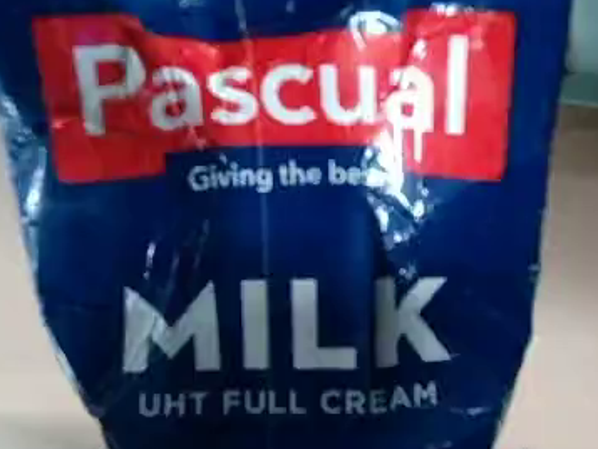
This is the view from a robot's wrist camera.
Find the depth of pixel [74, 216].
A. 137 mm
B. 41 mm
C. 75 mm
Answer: C.
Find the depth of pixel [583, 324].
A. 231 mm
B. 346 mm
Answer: B.
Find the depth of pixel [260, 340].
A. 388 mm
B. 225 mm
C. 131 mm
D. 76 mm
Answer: D.
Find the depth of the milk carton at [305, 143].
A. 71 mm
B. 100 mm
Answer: A.
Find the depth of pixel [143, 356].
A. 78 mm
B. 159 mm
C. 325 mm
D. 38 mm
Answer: A.
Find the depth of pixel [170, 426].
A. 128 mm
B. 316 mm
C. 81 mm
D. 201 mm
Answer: C.
